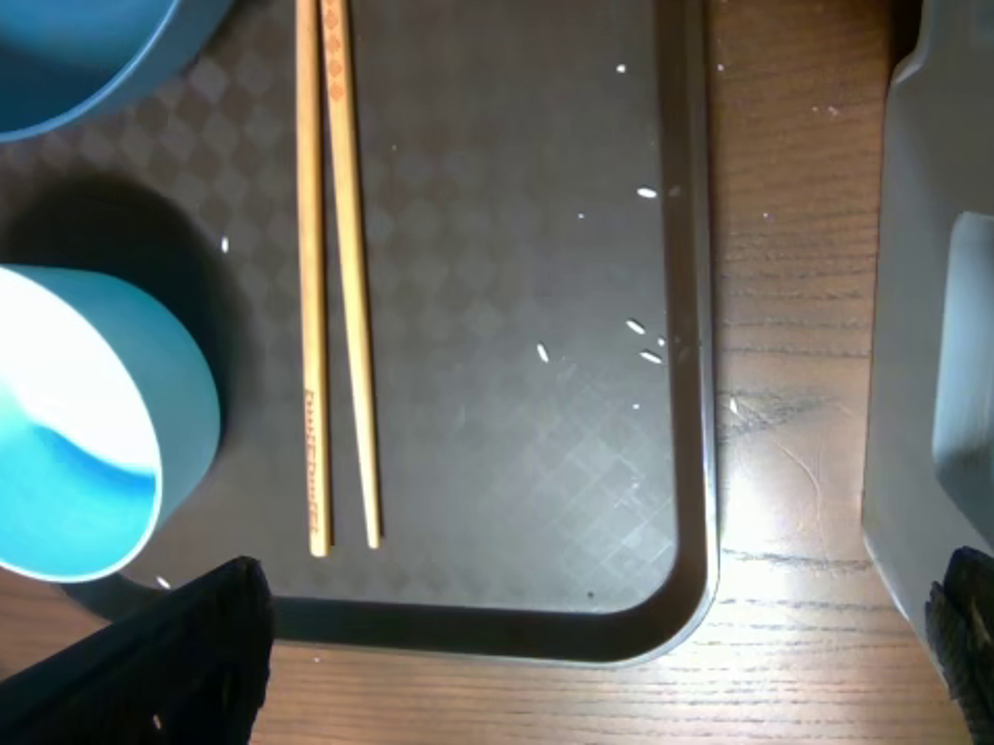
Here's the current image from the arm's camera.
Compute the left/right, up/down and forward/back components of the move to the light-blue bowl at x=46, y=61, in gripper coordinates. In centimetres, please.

left 19.0 cm, up 7.2 cm and forward 18.1 cm

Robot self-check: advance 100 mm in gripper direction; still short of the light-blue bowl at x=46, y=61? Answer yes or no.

yes

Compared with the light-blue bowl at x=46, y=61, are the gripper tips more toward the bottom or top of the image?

bottom

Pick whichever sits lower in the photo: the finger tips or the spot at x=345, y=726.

the spot at x=345, y=726

